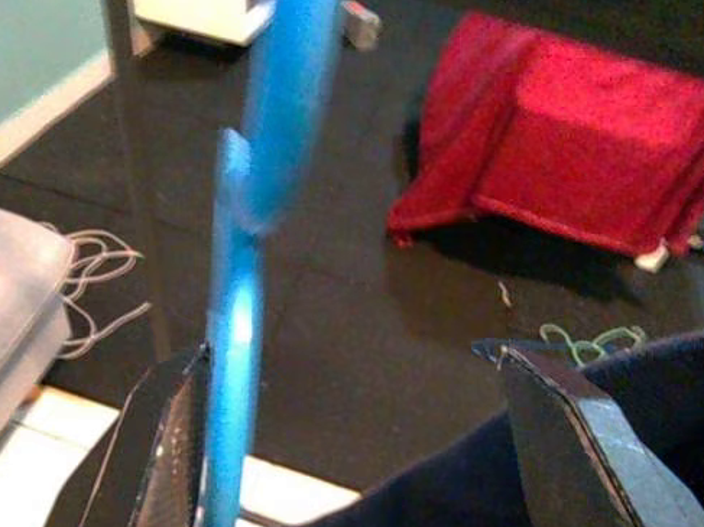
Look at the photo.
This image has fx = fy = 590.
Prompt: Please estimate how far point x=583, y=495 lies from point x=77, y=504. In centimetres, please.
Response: My estimate is 6.5 cm.

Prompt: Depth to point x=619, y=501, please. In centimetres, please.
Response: Approximately 7.2 cm.

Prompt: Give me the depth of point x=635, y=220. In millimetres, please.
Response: The camera is 1182 mm from point x=635, y=220.

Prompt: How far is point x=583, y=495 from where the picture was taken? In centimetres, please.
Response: About 7.9 cm.

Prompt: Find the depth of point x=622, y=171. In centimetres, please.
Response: 112.6 cm.

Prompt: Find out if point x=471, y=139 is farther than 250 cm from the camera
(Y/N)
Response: N

